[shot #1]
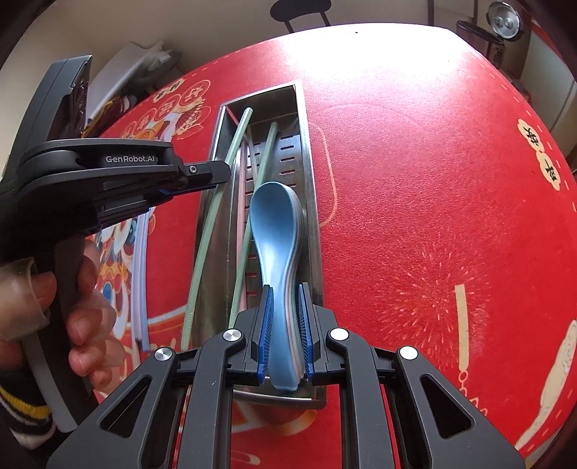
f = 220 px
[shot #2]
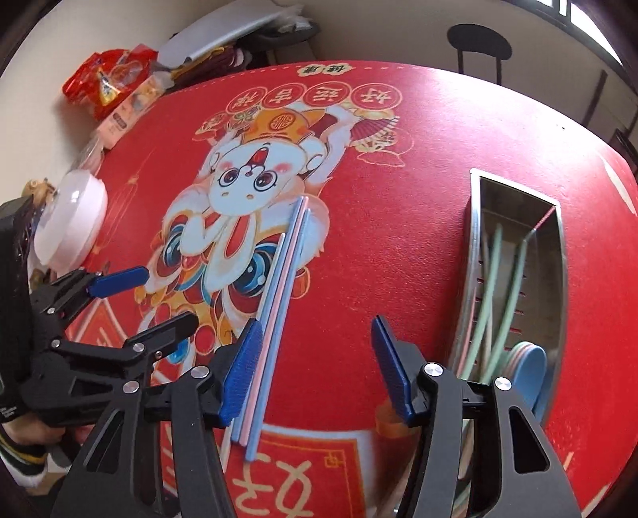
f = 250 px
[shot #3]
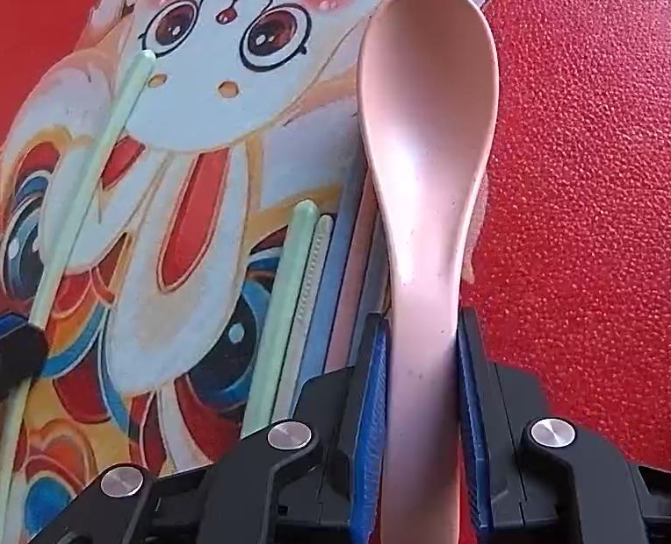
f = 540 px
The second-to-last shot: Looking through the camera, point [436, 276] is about 0.177 meters away.
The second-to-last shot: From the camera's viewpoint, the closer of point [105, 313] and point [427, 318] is point [427, 318].
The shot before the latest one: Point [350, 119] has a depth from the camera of 0.264 meters.
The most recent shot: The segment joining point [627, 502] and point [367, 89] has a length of 0.110 meters.
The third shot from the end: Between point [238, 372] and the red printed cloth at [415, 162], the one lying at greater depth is the red printed cloth at [415, 162].
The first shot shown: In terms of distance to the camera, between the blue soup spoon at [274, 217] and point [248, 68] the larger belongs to point [248, 68].
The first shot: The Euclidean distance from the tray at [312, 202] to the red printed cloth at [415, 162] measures 0.117 meters.
